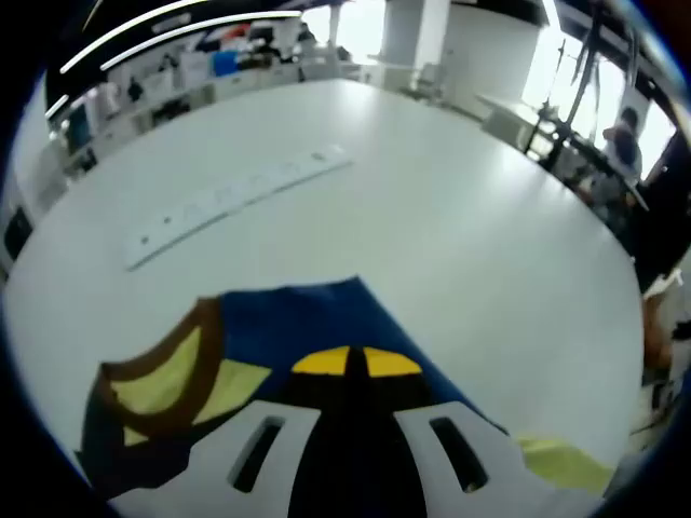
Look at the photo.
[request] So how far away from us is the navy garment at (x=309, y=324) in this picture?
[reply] about 0.140 m
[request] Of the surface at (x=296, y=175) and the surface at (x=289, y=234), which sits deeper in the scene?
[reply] the surface at (x=296, y=175)
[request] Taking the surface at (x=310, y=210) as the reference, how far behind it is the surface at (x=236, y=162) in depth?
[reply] about 0.054 m
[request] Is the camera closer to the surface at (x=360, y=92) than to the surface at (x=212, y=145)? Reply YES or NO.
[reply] NO
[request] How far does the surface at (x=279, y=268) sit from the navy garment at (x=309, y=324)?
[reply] about 0.054 m
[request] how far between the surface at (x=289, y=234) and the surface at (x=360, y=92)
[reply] about 0.614 m
